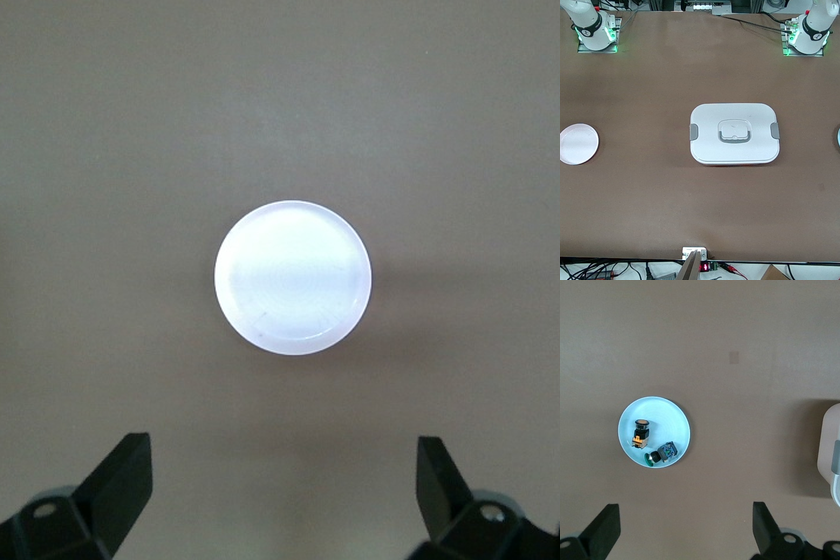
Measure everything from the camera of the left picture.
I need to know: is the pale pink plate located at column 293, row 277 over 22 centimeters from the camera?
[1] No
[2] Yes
[2]
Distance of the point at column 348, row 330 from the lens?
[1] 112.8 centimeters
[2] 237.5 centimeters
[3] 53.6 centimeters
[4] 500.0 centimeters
[3]
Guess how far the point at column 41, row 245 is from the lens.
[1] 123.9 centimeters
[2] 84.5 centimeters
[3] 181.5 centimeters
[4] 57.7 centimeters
[4]
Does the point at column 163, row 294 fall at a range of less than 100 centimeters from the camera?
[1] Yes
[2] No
[1]
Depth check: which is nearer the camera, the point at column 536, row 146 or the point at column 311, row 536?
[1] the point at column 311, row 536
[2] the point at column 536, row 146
[2]
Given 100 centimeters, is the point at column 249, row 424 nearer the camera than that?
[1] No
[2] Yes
[2]
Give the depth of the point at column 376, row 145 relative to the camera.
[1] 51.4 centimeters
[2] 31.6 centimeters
[1]
